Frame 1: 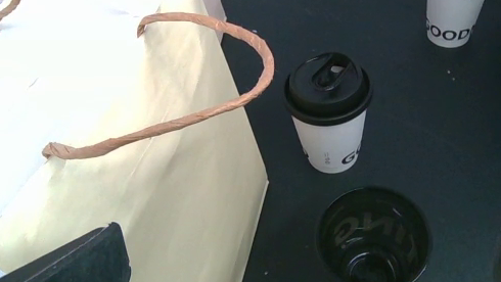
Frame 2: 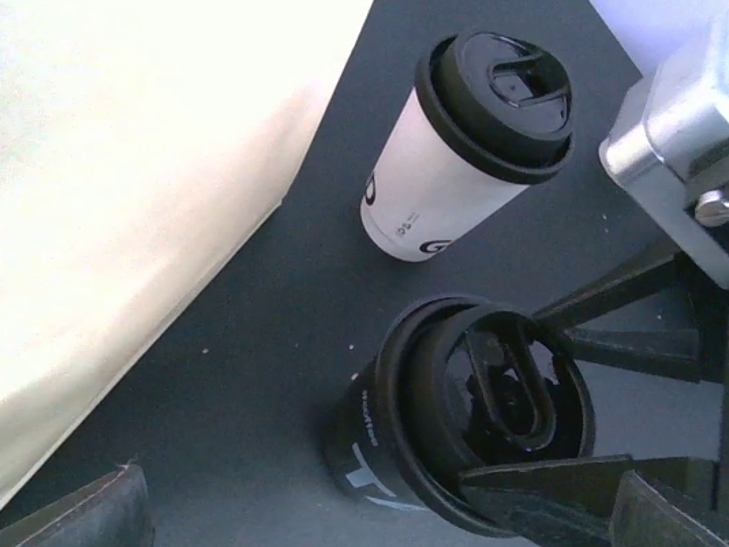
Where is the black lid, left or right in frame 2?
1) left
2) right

2) right

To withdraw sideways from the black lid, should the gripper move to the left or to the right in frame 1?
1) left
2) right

1) left

